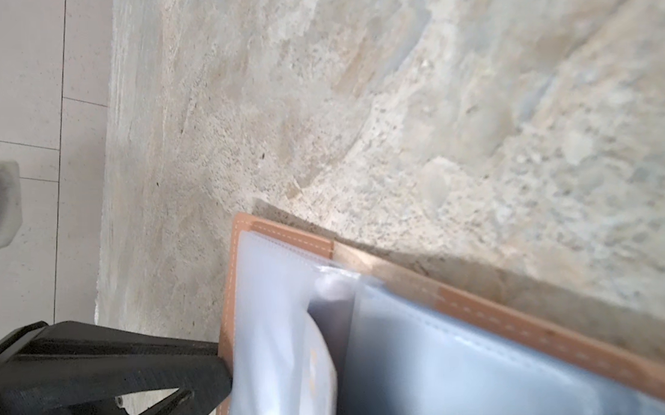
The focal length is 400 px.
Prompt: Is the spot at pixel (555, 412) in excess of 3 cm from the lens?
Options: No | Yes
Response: Yes

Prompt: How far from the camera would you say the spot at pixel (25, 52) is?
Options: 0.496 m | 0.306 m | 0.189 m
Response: 0.496 m

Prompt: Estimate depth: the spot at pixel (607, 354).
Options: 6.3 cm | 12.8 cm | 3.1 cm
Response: 6.3 cm

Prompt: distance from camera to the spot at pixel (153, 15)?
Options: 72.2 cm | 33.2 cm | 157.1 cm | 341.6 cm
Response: 33.2 cm

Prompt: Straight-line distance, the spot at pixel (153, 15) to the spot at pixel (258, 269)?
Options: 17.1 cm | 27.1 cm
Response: 27.1 cm

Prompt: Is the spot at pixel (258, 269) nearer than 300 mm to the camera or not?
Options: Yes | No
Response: Yes

